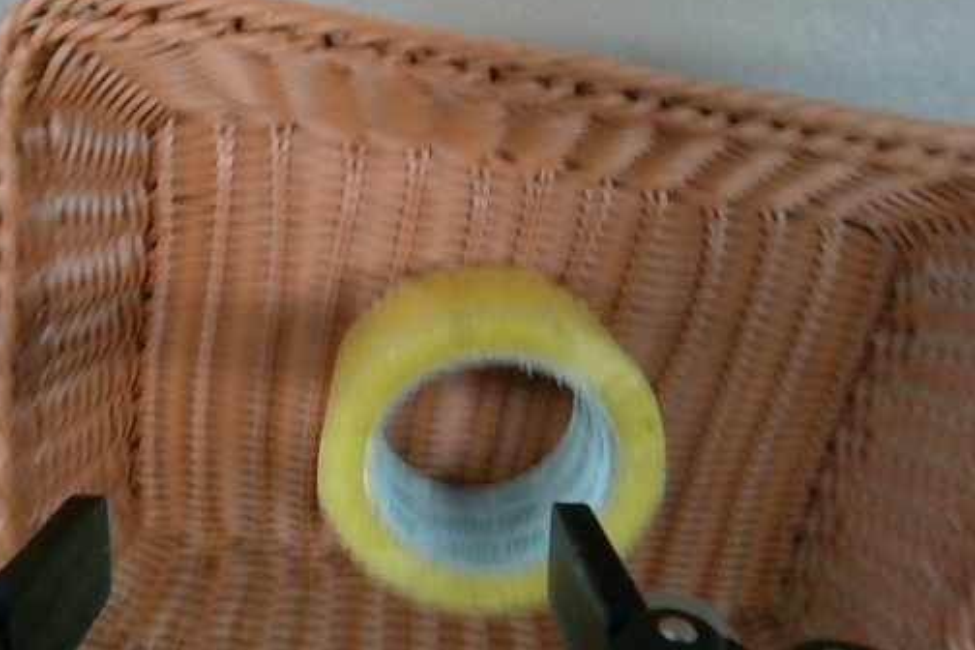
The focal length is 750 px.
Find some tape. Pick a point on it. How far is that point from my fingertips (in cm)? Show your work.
Where the fingertips would meet: pixel (330, 543), depth ≈ 16.4 cm
Tape: pixel (498, 306), depth ≈ 23.7 cm
Forward = object depth - fingertip depth = 23.7 - 16.4 = 7.3 cm
Right of the fingertips ≈ 4.8 cm
Down from the fingertips ≈ -4.7 cm
Straight-line distance = sqrt(forward^2 + right^2 + down^2) = sqrt(7.3^2 + 4.8^2 + (-4.7)^2) = 9.9 cm
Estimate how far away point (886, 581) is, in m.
0.274
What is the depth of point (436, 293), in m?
0.255
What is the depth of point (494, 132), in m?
0.240
